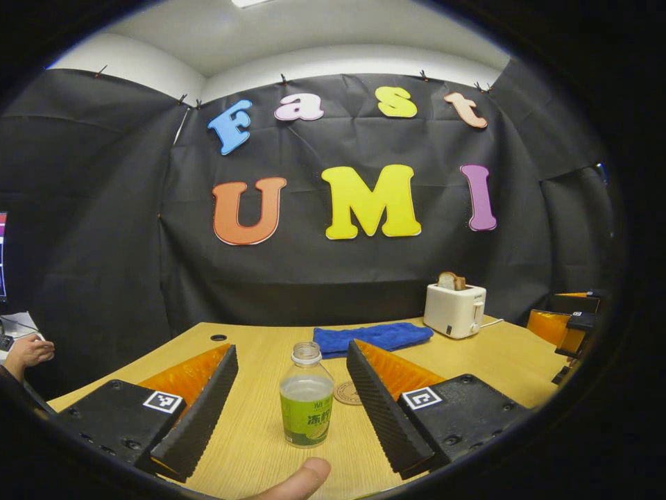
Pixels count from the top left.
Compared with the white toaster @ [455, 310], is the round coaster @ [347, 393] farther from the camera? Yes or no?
no
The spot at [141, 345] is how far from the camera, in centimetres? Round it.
about 52 centimetres
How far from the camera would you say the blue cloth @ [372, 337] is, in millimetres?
about 540 millimetres
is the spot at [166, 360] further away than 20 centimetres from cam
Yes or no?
yes
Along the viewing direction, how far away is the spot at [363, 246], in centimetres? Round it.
about 72 centimetres
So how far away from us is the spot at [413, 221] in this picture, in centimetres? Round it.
about 74 centimetres
